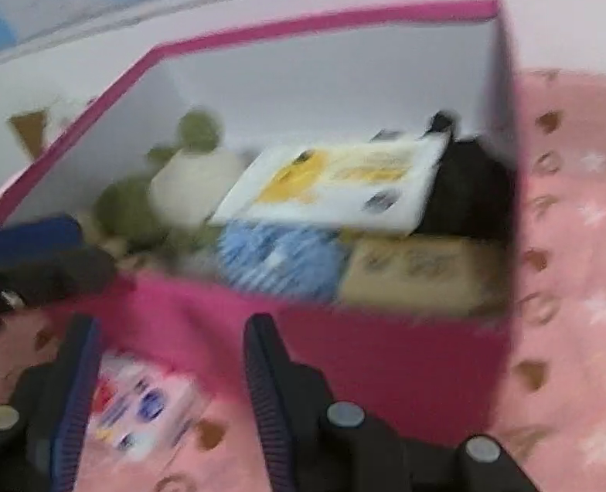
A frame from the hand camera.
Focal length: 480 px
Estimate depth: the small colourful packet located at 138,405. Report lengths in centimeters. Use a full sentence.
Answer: The distance between the lens and the small colourful packet located at 138,405 is 22.7 centimeters.
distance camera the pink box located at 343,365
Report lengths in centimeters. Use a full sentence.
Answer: Seen from the camera, the pink box located at 343,365 lies at a depth of 16.6 centimeters.
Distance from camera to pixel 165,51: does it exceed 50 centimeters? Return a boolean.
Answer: False
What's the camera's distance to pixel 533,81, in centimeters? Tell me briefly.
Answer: The z-distance from the camera to pixel 533,81 is 30.3 centimeters.
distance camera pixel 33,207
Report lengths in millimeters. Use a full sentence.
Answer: The estimated depth of pixel 33,207 from the camera is 285 millimeters.
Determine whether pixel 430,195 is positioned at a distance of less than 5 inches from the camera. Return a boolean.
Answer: False
